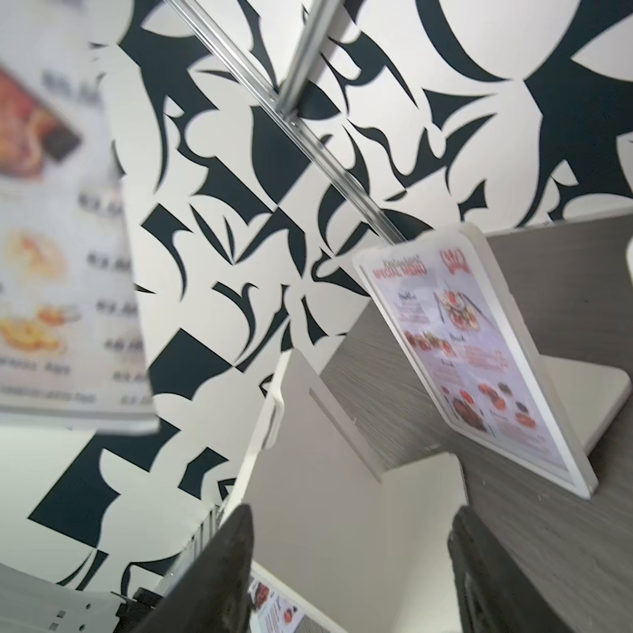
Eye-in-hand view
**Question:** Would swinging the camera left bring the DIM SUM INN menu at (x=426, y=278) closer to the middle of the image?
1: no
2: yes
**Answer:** 1

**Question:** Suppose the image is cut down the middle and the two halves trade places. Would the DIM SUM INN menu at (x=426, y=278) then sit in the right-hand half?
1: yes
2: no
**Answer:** 2

